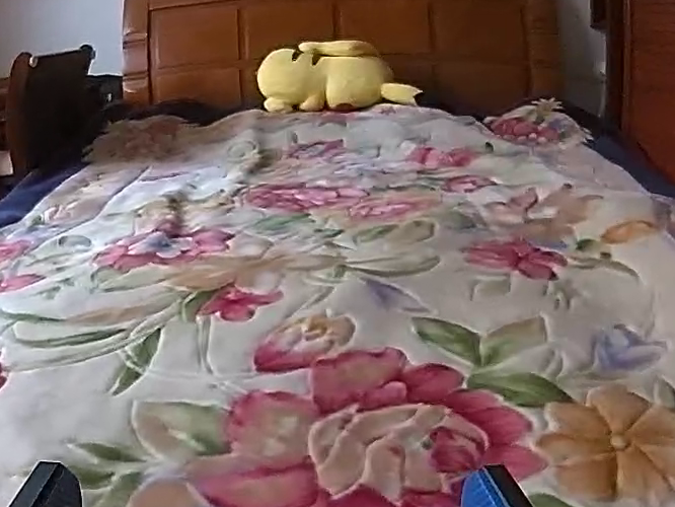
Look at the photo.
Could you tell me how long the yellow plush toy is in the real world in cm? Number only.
36

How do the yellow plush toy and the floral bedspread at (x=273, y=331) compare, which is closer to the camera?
floral bedspread

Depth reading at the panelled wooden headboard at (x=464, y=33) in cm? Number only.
174

